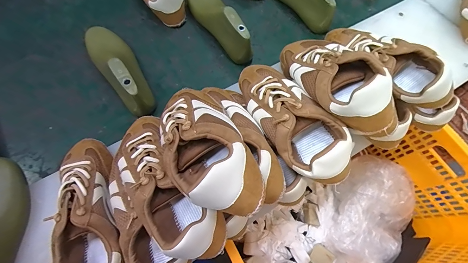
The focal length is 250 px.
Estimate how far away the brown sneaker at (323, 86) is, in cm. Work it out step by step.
Edges: (285, 45), (395, 126)
True size across the view ≈ 21.6 cm
Size in pixels = √((395 - 285)² + (126 - 45)²) = 137 px
Depth = focal length × true size / size in pixels = 250 × 21.6 / 137 = 39.4 cm
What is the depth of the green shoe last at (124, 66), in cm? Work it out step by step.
Edges: (89, 28), (153, 112)
True size across the view ≈ 21.6 cm
Size in pixels = √((153 - 89)² + (112 - 28)²) = 106 px
Depth = focal length × true size / size in pixels = 250 × 21.6 / 106 = 50.9 cm
